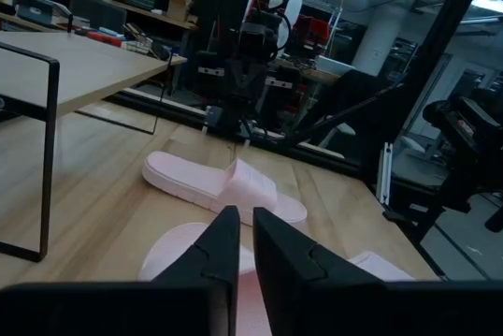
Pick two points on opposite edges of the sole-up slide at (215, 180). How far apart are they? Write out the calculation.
True size ~ 25.5 cm
Endpoints: (148, 155), (305, 215)
Apparent size = sqrt((305 - 148)**2 + (215 - 155)**2) = 168 px
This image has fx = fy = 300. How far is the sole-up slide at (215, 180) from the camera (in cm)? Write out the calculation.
Depth = focal length * true size / apparent size = 300 * 25.5 / 168 = 45.5 cm
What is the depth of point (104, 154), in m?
0.495
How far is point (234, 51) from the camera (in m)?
0.550
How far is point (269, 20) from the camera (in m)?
0.566
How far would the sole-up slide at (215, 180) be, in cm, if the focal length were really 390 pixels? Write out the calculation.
Depth = focal length * true size / apparent size = 390 * 25.5 / 168 = 59.2 cm
